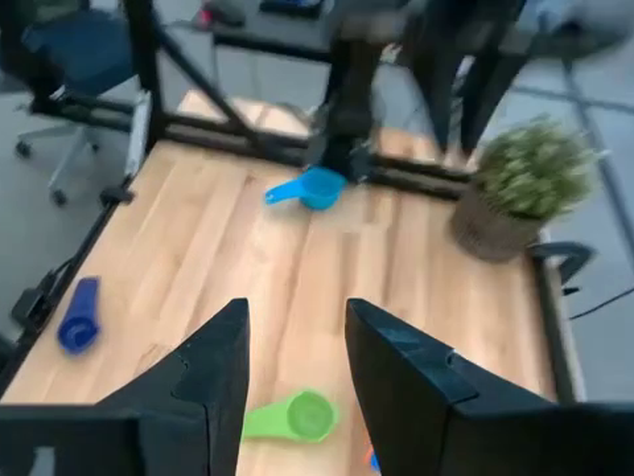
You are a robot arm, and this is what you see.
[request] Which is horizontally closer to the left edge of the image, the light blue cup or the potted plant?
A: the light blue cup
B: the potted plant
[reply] A
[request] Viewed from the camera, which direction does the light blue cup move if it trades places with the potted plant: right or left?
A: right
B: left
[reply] A
